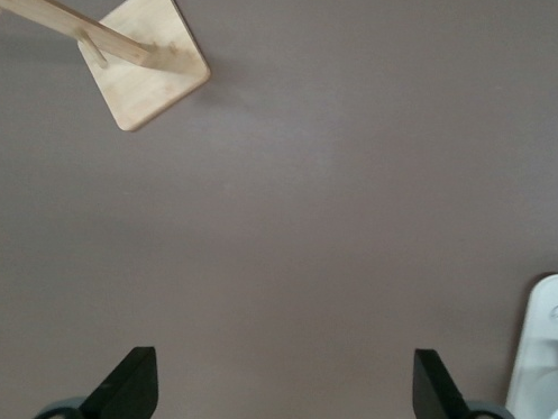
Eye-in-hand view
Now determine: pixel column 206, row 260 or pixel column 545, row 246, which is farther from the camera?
pixel column 206, row 260
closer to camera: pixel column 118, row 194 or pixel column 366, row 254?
pixel column 366, row 254
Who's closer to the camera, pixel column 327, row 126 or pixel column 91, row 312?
pixel column 327, row 126
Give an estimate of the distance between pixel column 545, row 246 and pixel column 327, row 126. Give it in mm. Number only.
307
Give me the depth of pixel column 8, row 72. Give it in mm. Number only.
724
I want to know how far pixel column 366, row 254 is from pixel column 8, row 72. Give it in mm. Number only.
633
